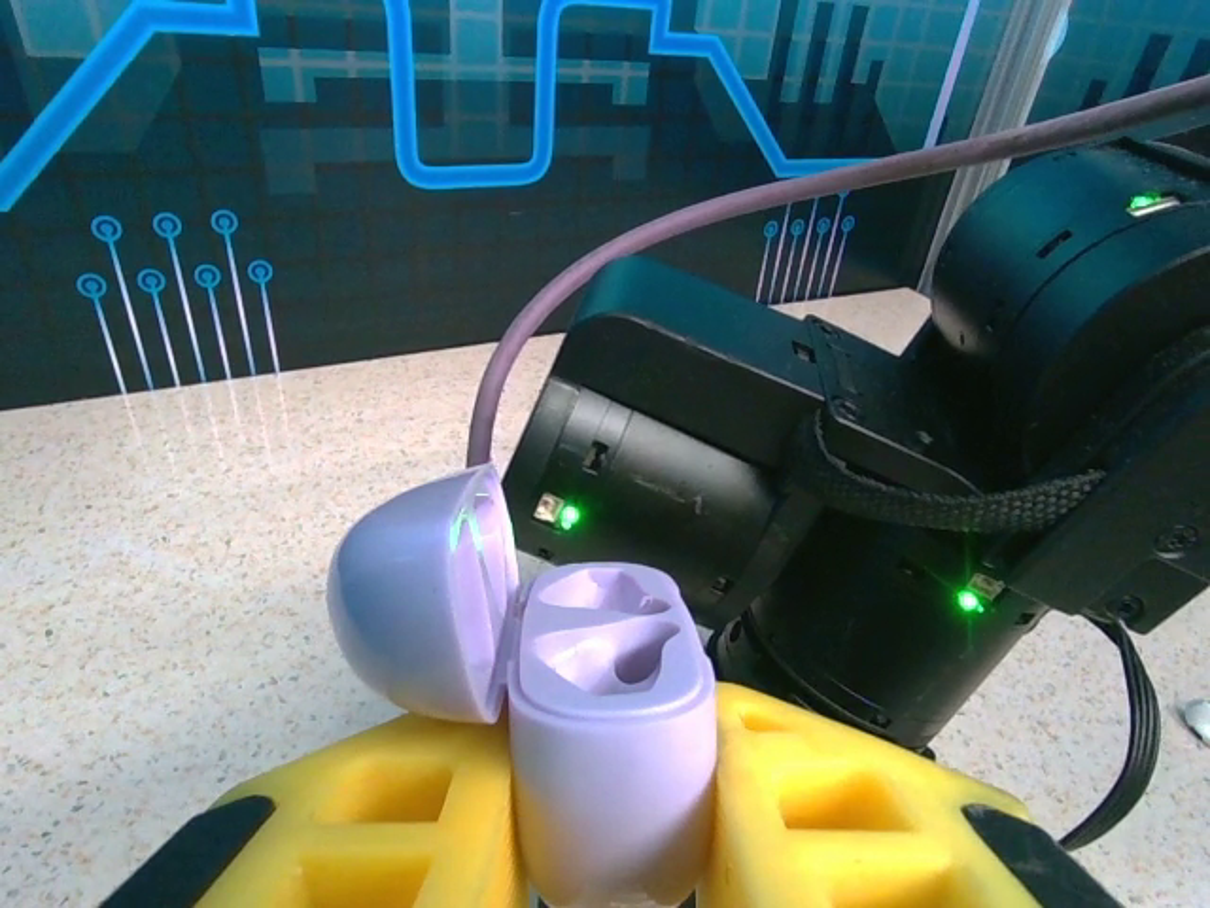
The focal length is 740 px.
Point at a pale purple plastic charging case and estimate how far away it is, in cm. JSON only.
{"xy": [594, 653], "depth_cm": 7.6}
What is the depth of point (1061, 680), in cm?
40.3
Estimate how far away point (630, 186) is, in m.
0.675
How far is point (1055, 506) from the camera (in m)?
0.120
